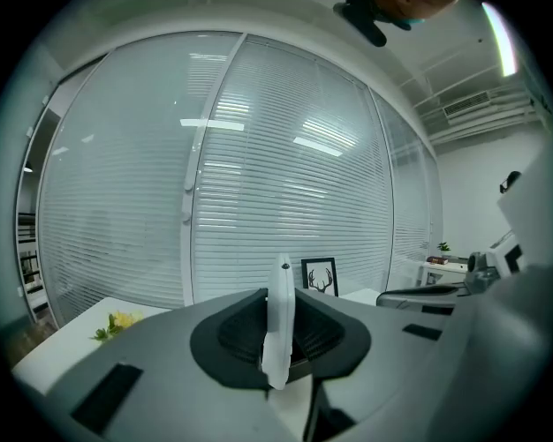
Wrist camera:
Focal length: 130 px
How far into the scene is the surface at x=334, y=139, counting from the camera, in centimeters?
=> 59.1 centimeters
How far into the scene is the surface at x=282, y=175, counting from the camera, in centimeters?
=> 49.9 centimeters
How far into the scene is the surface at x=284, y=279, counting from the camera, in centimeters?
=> 8.9 centimeters
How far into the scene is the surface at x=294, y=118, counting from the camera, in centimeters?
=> 52.2 centimeters
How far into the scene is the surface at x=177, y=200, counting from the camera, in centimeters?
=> 37.2 centimeters
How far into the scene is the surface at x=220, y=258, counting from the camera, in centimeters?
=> 42.4 centimeters
